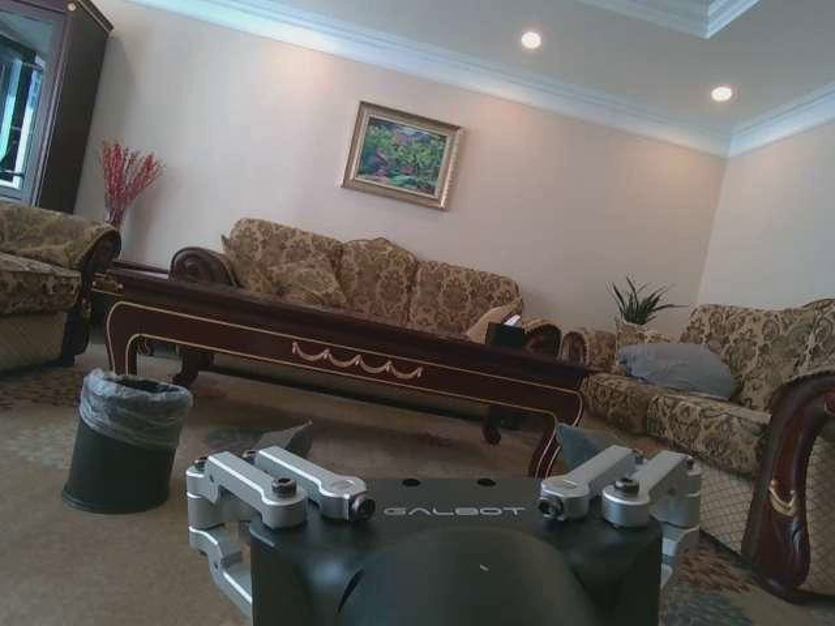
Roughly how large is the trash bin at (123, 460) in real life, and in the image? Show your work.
Actual size ≈ 33.3 cm
Endpoints: (113, 513), (140, 379)
Size in pixels = √((140 − 113)² + (513 − 379)²) = 137 px
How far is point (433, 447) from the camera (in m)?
2.234
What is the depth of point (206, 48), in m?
3.634
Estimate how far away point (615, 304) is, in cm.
402.1
